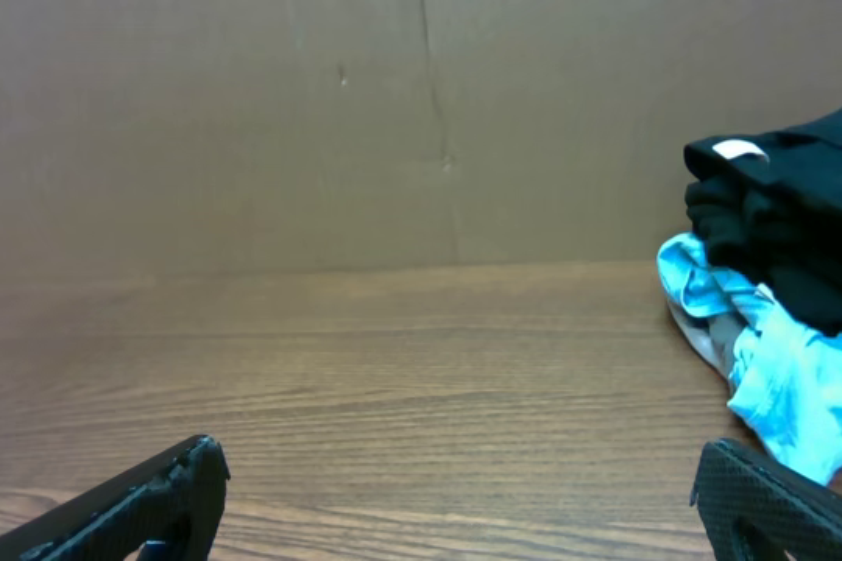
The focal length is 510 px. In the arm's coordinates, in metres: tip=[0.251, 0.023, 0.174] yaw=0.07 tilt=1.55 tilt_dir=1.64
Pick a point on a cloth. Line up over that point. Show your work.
Cloth: at (827, 197)
Spot straight below the gripper: below the image
Error right in the image ≈ 0.204 m
Error up in the image ≈ 0.206 m
Image right, in the arm's axes = (cos(yaw), sin(yaw)) = (cos(0.07), sin(0.07)) = (0.998, 0.070)
Image up, in the arm's axes = (-sin(yaw), cos(yaw)) = (-0.070, 0.998)
Move = error right · image right + error up · image up = 0.204 · (0.998, 0.070) + 0.206 · (-0.070, 0.998) = (0.189, 0.220) m
New position = tip + move = (0.251, 0.023) + (0.189, 0.220) = (0.440, 0.243) m
Distance to move = √(0.189² + 0.220²) = 0.290 m
Lined up already (within 0.02 m)? 0.290 ≥ 0.02, so no
